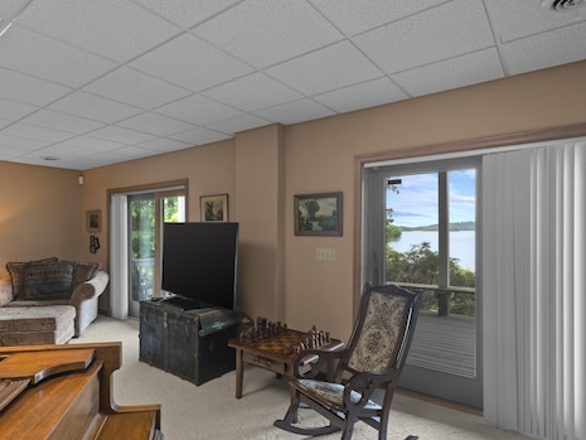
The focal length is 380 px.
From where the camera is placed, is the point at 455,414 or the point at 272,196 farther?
the point at 272,196

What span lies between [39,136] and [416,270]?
13.2 feet

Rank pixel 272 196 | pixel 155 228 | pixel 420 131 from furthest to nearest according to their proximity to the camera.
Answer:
pixel 155 228 > pixel 272 196 > pixel 420 131

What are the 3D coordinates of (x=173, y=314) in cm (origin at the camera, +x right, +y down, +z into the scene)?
(-116, 91, 351)

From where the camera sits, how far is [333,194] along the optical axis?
345 centimetres

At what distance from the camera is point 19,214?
17.5ft

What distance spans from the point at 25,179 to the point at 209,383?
4475 mm

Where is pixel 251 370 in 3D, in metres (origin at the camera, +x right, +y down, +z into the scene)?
(-0.42, 1.48, 3.66)

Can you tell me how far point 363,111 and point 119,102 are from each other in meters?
2.02

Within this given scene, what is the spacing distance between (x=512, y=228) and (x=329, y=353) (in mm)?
1506

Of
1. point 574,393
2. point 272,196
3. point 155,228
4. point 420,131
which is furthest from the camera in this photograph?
point 155,228

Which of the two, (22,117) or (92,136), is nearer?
(22,117)

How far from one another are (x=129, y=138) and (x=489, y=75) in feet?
11.1

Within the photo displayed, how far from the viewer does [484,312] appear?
286cm

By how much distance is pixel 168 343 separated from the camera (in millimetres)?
3516

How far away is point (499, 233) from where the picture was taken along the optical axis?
2.81 meters

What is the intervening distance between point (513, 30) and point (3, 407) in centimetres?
271

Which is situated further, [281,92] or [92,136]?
[92,136]

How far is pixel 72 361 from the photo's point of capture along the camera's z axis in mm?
1261

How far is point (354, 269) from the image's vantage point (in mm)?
3326

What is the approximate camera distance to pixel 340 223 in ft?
11.2

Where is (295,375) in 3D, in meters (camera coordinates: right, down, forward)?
(0.01, 1.07, 2.59)

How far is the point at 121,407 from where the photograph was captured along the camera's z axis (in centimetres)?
133
